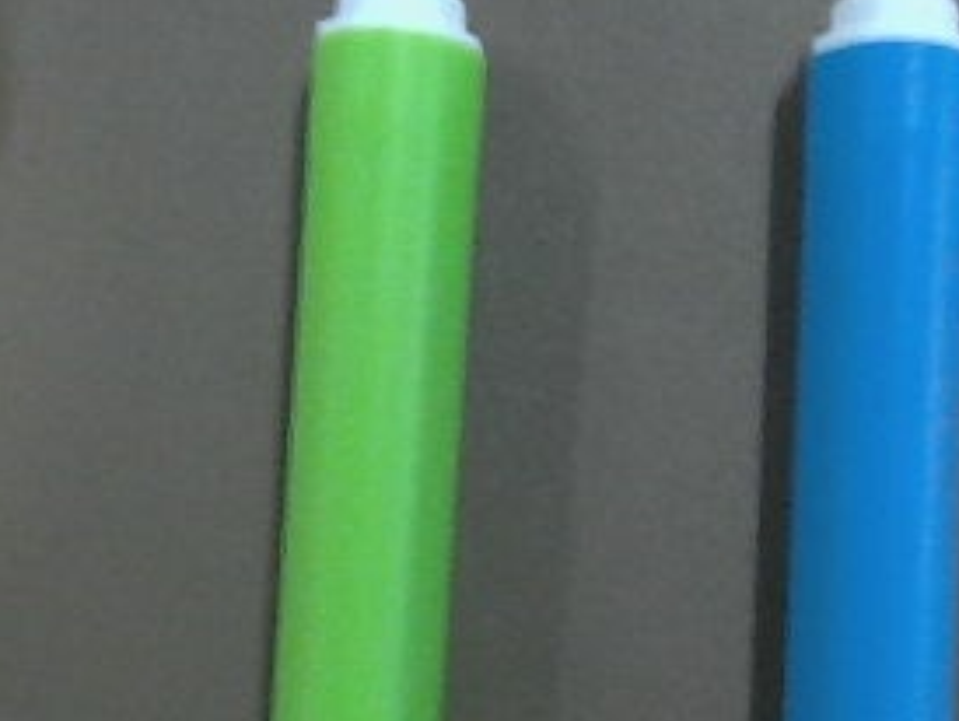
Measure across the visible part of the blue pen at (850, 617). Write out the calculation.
True size ≈ 1.5 cm
Edge pixels: (785, 615), (956, 622)
Apparent size = √((956 - 785)² + (622 - 615)²) = 171 px
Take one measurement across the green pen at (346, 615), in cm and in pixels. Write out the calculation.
True size ≈ 1.5 cm
Edge pixels: (278, 611), (446, 621)
Apparent size = √((446 - 278)² + (621 - 611)²) = 168 px
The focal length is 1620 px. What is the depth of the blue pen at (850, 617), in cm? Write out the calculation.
Depth = focal length × true size / apparent size = 1620 × 1.5 / 171 = 14.2 cm
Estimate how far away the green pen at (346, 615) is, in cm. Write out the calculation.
Depth = focal length × true size / apparent size = 1620 × 1.5 / 168 = 14.5 cm
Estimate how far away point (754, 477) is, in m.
0.15
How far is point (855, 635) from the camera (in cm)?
14.3
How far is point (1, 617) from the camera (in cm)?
15.7
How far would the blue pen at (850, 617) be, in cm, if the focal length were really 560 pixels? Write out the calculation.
Depth = focal length × true size / apparent size = 560 × 1.5 / 171 = 4.9 cm
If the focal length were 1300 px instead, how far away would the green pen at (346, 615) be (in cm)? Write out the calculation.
Depth = focal length × true size / apparent size = 1300 × 1.5 / 168 = 11.6 cm
